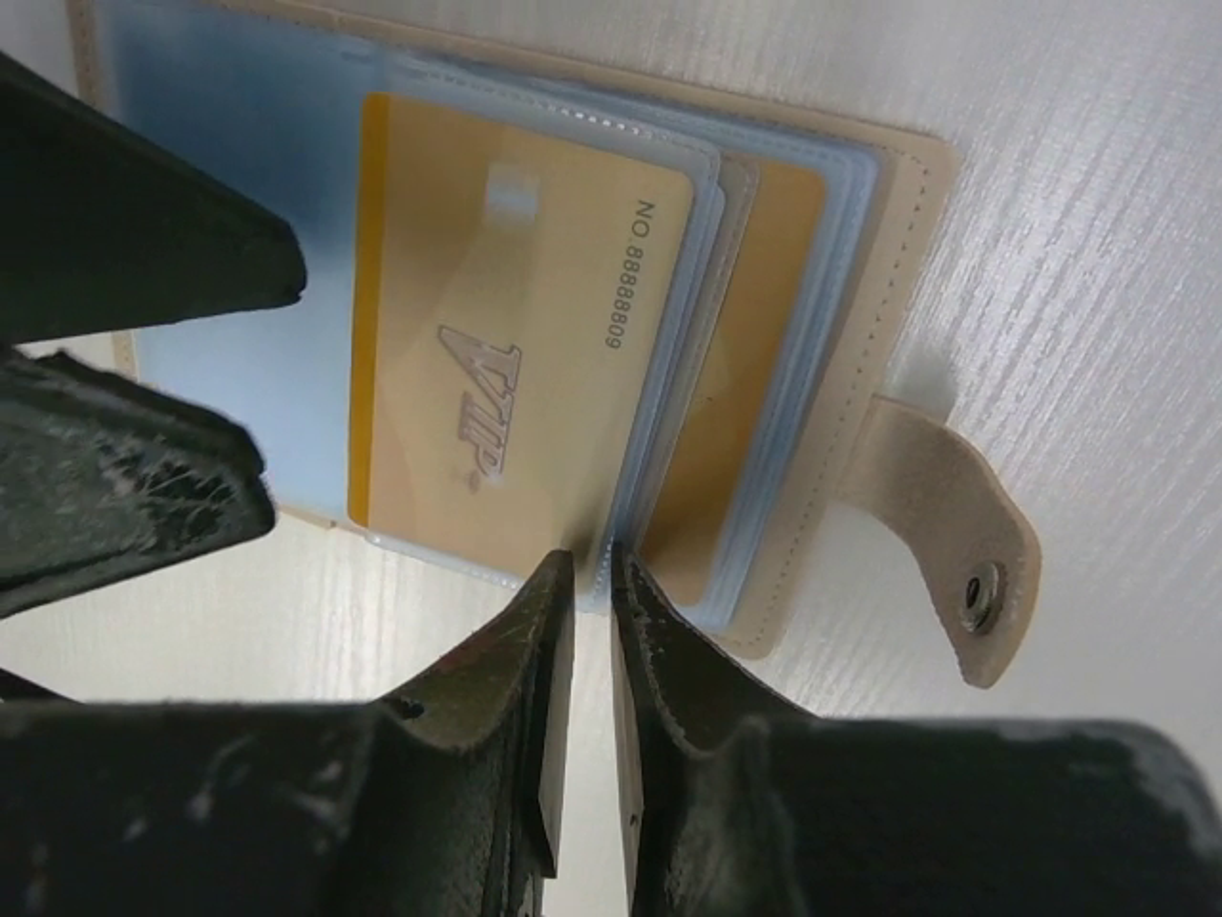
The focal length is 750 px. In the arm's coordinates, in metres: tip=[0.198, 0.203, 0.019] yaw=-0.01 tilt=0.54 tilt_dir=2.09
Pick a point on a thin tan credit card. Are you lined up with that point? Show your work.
Thin tan credit card: at (520, 249)
Where the gripper would land: (593, 563)
Offset right in the image ≈ -0.012 m
Offset up in the image ≈ 0.061 m
Image right, in the arm's axes = (cos(yaw), sin(yaw)) = (cos(-0.01), sin(-0.01)) = (1.000, -0.010)
Image up, in the arm's axes = (-sin(yaw), cos(yaw)) = (0.010, 1.000)
Move = offset right × image right + offset up × image up = -0.012 × (1.000, -0.010) + 0.061 × (0.010, 1.000) = (-0.011, 0.061) m
New position = tip + move = (0.198, 0.203) + (-0.011, 0.061) = (0.187, 0.264) m
Length of the move = √((-0.011)² + 0.061²) = 0.062 m
Lined up (within 0.02 m)? 0.062 ≥ 0.02, so no
